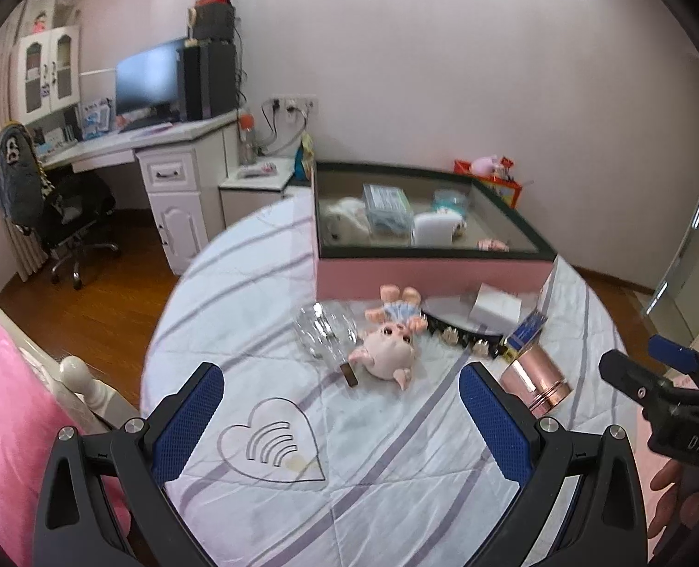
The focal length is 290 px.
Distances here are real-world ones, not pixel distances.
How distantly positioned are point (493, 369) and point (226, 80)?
4.669 ft

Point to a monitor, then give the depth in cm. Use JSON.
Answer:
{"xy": [148, 78], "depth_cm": 90.9}

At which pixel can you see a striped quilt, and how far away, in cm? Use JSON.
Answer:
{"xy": [392, 462], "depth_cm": 15.5}

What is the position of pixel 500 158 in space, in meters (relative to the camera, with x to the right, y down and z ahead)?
(0.825, -0.676, 1.285)

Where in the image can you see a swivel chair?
[69, 209]

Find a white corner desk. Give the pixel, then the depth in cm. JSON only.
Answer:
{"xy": [151, 140], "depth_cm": 81.4}

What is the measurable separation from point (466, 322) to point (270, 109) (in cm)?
141.9

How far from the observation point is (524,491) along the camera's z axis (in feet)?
0.141

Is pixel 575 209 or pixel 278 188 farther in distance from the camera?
pixel 575 209

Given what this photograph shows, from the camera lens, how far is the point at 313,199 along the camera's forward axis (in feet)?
1.005

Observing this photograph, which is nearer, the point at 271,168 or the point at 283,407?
the point at 283,407

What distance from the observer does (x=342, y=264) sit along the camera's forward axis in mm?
240

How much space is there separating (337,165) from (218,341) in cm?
31.3

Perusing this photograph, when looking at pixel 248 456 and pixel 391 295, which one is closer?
pixel 248 456

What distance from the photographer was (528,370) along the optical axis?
0.181 metres

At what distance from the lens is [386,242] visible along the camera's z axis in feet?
1.125

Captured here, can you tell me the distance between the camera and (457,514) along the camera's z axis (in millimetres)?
126

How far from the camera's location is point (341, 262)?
23.9 cm

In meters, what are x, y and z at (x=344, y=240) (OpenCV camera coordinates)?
(-0.005, -0.046, 0.299)

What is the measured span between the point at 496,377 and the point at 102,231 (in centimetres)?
213.4

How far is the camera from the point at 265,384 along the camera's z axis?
189 millimetres
